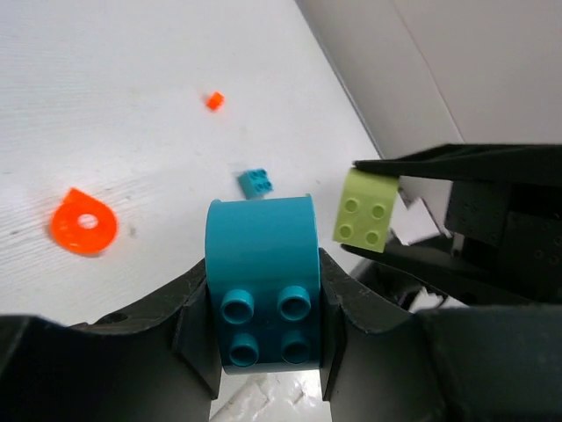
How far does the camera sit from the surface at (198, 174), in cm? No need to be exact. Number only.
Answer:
39
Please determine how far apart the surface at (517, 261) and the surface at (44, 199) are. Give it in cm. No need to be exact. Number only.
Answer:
34
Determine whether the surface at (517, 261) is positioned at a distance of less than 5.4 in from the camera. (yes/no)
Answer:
No
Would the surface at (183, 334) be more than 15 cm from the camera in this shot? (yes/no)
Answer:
No
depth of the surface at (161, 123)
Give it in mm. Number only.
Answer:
378
